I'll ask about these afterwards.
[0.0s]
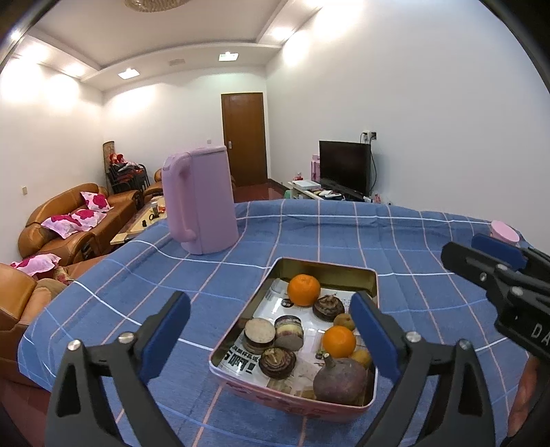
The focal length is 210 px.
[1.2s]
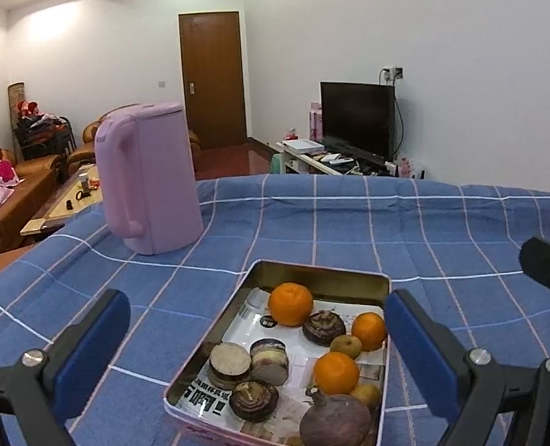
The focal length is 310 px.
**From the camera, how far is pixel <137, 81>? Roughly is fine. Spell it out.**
Twelve feet.

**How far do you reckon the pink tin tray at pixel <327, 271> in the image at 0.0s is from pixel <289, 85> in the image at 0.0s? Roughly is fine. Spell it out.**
Eleven feet.

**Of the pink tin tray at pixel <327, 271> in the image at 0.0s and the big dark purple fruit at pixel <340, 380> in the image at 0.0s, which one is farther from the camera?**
The pink tin tray.

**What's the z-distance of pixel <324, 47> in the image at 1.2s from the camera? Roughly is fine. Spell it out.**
Seven feet.

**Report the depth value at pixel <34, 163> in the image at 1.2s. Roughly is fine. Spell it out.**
Eight feet.

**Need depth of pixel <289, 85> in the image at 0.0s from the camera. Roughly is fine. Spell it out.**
Nine feet.

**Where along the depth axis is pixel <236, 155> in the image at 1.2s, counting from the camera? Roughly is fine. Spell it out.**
Thirteen feet.

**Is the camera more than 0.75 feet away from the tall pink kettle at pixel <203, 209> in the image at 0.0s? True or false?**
True.

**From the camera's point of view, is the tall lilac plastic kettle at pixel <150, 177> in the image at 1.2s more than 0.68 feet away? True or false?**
True.

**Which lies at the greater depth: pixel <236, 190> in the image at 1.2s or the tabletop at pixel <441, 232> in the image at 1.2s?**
Pixel <236, 190> in the image at 1.2s.

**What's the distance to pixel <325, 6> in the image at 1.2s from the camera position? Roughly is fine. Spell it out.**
Seven feet.

